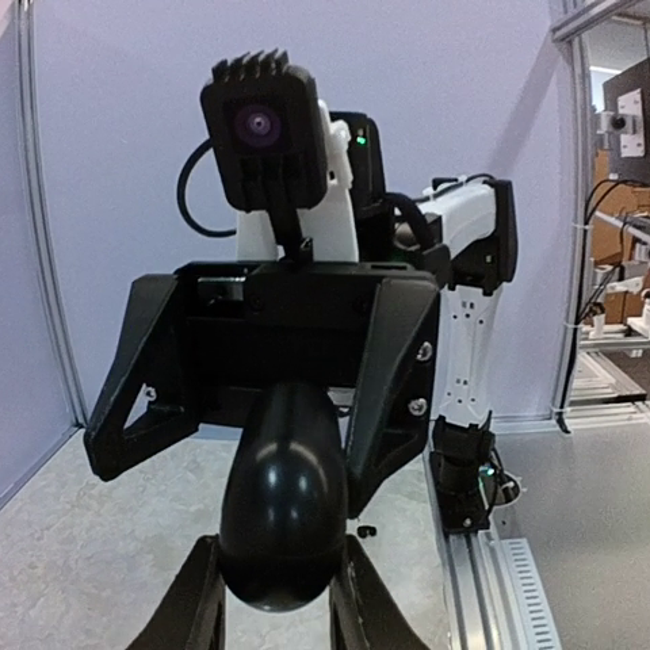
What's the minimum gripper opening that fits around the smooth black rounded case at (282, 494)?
0.023 meters.
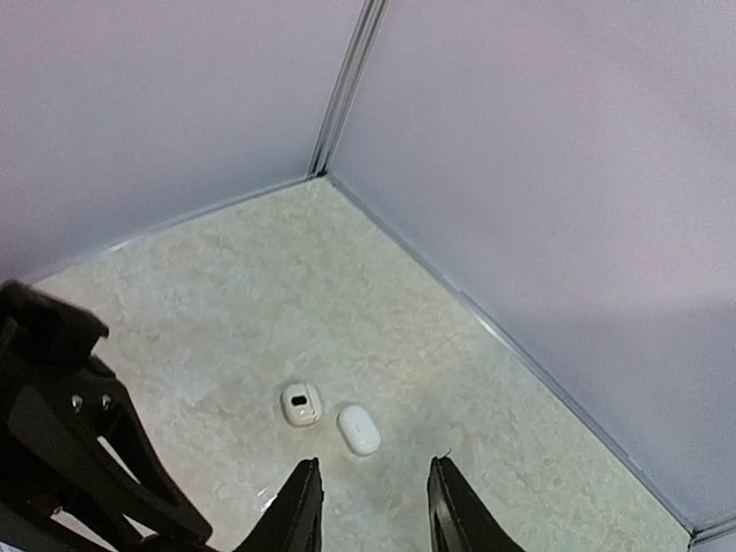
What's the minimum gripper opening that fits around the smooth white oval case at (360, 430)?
0.043 meters.
